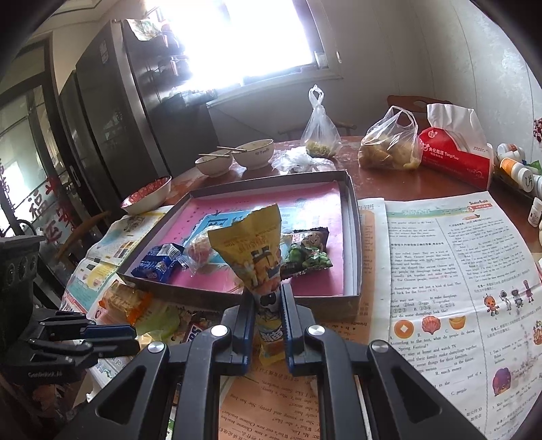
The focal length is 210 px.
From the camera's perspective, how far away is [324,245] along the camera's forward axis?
8.35 inches

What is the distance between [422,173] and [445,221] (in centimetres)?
16.5

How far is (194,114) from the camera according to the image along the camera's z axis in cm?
108.2

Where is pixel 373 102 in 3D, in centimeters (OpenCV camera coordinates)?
(63.0, -80.9, 94.2)

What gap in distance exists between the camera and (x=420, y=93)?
78.3cm

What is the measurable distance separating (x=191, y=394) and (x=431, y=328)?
181 millimetres

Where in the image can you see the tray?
[352,237]

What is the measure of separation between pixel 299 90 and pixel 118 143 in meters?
1.10

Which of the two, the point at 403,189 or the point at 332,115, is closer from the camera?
the point at 403,189

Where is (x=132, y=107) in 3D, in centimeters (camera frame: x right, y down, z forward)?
(-63.7, -60.8, 67.3)

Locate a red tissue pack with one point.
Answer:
(457,159)

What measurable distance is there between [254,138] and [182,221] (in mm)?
1157

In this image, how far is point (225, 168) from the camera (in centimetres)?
54.3

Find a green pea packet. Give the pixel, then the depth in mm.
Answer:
(306, 257), 183 mm

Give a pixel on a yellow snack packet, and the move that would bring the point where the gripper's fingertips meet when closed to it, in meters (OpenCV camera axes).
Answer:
(252, 250), offset (-0.009, -0.030, -0.024)

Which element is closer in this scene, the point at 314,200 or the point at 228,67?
the point at 314,200

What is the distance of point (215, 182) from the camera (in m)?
0.52

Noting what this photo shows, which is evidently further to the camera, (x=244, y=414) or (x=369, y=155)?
(x=369, y=155)

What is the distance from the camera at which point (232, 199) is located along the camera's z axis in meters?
0.37

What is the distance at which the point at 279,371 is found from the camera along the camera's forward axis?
139 mm

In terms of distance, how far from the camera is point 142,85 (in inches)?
26.91
